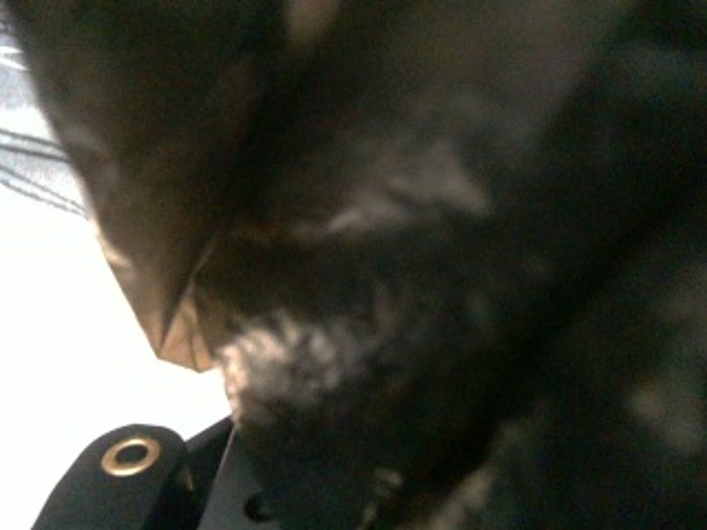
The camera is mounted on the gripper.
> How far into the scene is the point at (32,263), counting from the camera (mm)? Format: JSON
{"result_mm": 1043}
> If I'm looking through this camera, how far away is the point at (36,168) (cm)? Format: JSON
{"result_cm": 125}
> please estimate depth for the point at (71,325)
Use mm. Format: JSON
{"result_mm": 960}
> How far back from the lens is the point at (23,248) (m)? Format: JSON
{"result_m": 1.07}
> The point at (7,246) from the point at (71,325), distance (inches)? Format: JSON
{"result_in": 11}
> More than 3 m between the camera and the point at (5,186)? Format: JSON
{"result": false}
